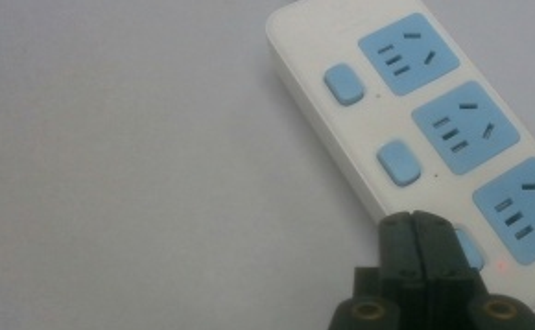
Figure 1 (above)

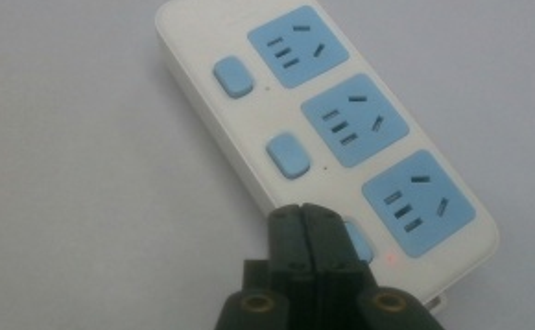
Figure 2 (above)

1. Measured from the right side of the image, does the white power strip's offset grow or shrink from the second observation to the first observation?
Shrink.
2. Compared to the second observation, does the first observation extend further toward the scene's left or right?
Left.
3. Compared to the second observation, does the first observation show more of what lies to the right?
No.
